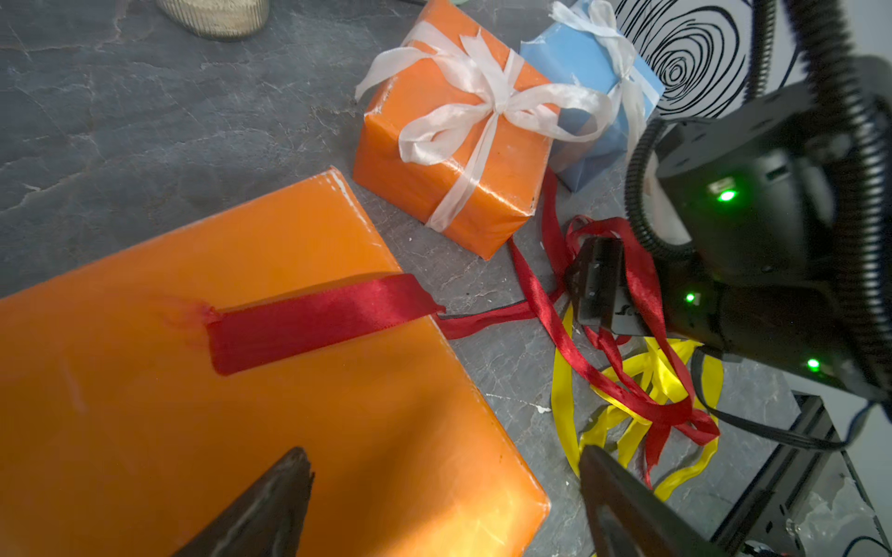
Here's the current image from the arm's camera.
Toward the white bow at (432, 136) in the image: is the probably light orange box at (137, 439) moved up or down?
up

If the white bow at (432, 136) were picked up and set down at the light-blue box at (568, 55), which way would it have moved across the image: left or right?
right

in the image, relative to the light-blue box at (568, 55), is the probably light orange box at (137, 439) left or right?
left

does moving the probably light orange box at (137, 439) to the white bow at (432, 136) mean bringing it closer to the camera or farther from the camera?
farther

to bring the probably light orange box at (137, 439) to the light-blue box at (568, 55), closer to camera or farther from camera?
farther

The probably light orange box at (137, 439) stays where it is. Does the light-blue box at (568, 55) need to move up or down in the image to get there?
down

